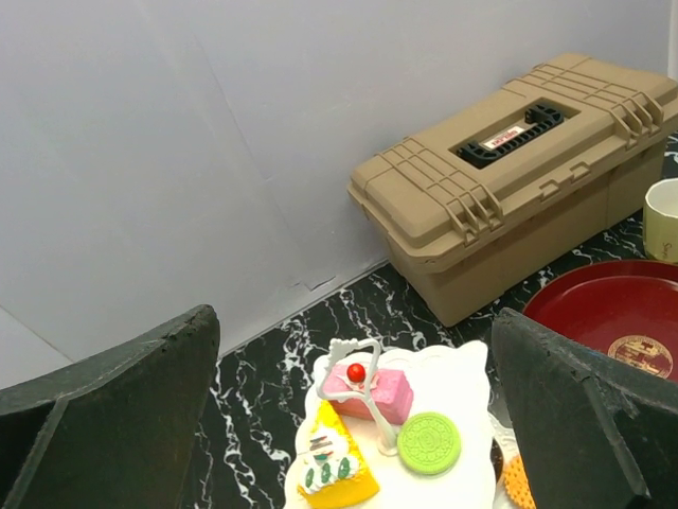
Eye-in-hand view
Do you know how wide the green round cookie is (inches)? Leave out the unit. 1.7
What is the depth value of the green round cookie (inches)? Leave out the unit. 12.3
How far is the pink cake from me, looking through this camera (inches)? Leave out the unit. 12.7
